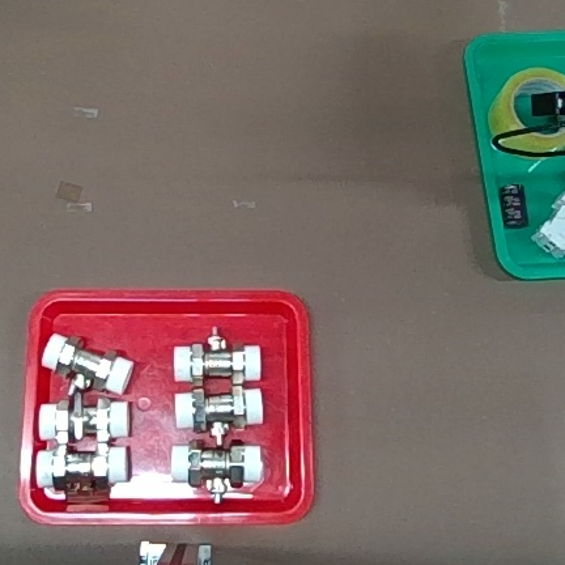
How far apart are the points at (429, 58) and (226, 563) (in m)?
0.696
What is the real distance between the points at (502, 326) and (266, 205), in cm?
32.7
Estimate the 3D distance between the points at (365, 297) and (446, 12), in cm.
42.6
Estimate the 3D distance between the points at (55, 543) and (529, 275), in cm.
65.0
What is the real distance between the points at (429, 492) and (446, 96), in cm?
50.7
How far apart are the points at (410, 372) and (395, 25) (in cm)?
47.5
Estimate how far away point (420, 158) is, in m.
1.125
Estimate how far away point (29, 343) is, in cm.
102.7
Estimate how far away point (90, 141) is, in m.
1.138
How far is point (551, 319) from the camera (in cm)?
105.5
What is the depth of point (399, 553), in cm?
96.8
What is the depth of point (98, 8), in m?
1.202
